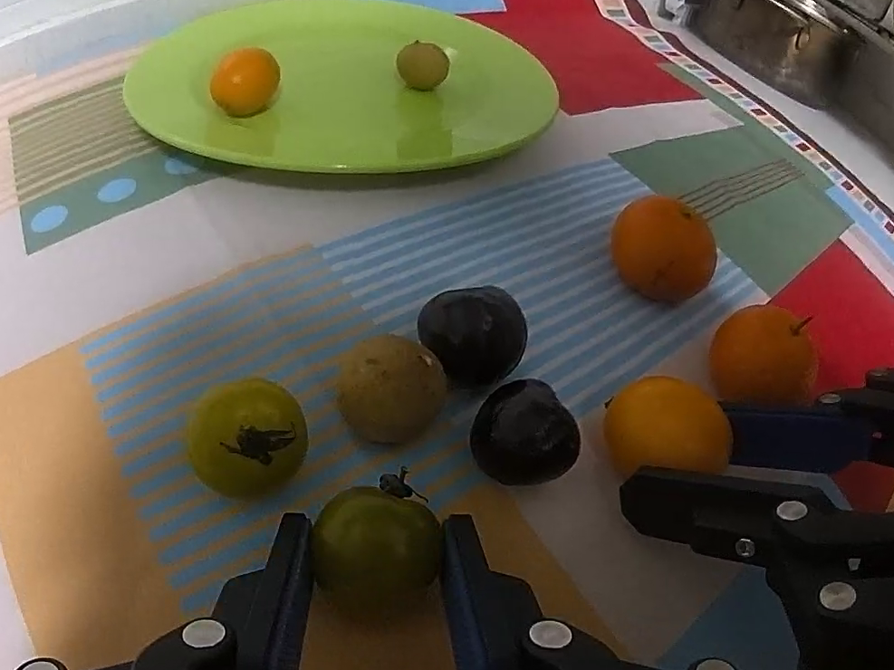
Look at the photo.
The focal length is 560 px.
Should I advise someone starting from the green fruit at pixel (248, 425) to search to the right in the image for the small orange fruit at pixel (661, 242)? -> yes
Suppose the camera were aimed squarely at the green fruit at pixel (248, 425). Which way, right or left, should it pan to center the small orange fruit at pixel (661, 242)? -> right
